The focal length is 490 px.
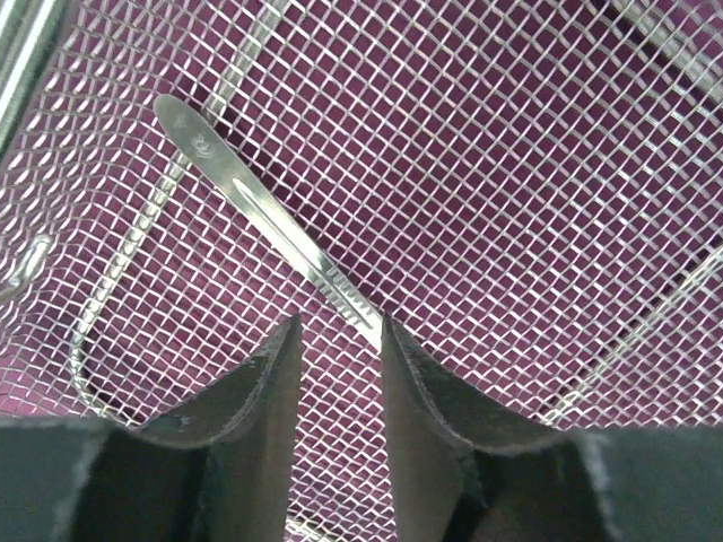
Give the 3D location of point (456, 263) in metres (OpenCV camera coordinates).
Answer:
(0.031, -0.002, 0.161)

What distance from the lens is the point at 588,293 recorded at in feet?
0.543

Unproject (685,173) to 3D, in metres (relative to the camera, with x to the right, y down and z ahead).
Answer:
(0.099, -0.030, 0.151)

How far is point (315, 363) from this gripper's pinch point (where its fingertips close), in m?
0.029

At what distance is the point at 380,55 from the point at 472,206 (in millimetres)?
53

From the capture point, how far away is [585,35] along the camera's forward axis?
0.454 ft

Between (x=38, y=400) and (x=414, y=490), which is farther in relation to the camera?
(x=38, y=400)

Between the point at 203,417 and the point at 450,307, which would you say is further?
the point at 450,307

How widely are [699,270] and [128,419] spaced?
0.684 ft

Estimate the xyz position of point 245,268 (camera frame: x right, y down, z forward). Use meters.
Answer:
(-0.038, -0.001, 0.160)

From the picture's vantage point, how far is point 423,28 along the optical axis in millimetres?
137

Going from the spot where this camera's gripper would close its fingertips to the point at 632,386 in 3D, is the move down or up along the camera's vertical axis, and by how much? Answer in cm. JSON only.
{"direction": "down", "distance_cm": 2.5}

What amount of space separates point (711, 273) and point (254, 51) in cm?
16.1

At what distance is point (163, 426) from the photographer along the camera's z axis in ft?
0.227

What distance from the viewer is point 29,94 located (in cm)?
8.0

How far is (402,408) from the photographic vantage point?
4.11 inches

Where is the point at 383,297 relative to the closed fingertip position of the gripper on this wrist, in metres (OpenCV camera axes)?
(0.014, -0.008, 0.016)

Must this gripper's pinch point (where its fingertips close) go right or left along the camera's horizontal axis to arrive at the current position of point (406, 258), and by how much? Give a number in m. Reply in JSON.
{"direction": "right", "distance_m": 0.021}

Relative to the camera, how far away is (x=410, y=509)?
0.307 feet

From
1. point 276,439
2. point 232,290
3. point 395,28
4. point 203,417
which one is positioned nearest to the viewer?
point 203,417

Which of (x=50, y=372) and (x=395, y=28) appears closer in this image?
(x=395, y=28)

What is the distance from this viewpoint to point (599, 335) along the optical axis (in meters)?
0.171

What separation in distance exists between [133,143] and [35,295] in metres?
0.063

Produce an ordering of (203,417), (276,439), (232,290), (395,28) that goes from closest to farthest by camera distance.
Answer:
1. (203,417)
2. (276,439)
3. (395,28)
4. (232,290)

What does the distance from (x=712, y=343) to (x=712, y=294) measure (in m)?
0.019

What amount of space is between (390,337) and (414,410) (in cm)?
4.4

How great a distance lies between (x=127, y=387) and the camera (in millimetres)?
176
